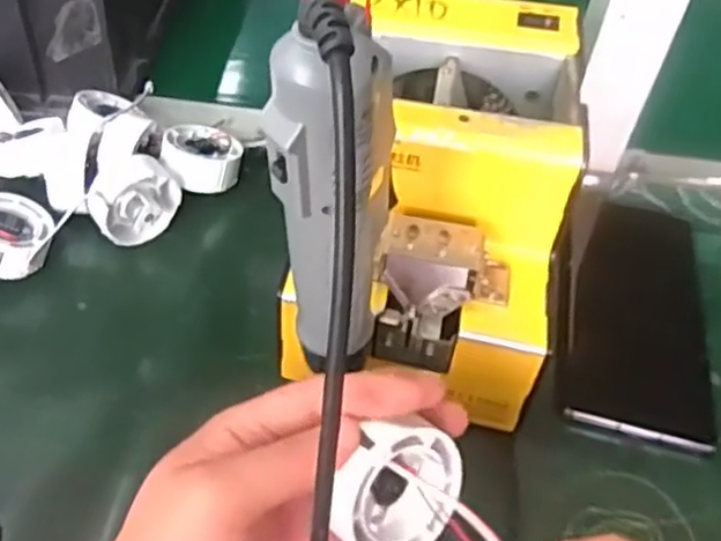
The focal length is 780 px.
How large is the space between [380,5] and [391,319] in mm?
170

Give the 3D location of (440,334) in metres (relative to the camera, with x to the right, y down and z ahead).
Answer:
(0.035, 0.028, 0.387)

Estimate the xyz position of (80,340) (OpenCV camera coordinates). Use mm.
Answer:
(-161, 40, 440)

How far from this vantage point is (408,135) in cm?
36.4

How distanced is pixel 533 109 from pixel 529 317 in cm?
12.1

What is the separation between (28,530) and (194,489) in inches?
5.92

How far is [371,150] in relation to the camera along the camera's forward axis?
10.20 inches

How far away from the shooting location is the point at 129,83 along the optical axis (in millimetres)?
585

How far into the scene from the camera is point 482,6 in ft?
1.392

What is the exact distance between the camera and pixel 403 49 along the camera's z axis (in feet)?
1.380

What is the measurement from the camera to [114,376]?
0.429m

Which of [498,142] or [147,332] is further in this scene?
[147,332]

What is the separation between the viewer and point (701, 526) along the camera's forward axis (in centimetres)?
41.8

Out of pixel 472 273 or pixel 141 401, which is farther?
pixel 141 401

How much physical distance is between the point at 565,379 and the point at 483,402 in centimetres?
7.9

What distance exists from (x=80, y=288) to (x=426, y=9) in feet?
0.889

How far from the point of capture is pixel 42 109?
567 mm

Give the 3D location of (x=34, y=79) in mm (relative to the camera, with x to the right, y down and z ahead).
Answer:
(-250, -145, 557)

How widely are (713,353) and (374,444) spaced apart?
0.258 m

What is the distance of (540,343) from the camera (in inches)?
14.95
